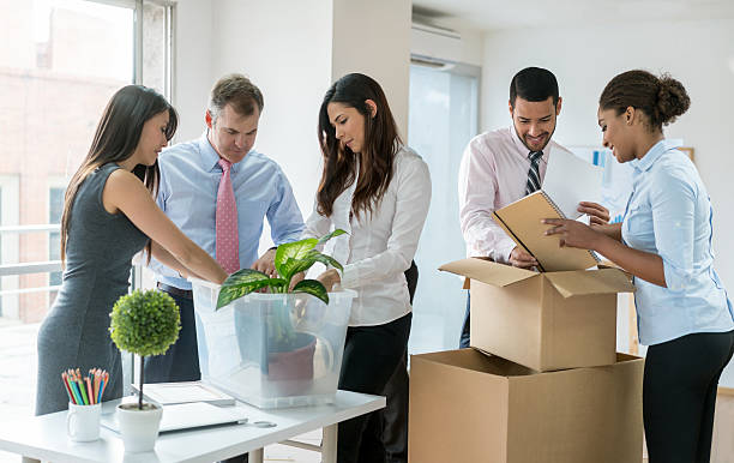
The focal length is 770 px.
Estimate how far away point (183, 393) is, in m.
1.67
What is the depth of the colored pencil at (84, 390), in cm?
137.7
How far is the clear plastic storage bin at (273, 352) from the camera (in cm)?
160.4
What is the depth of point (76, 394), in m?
1.38
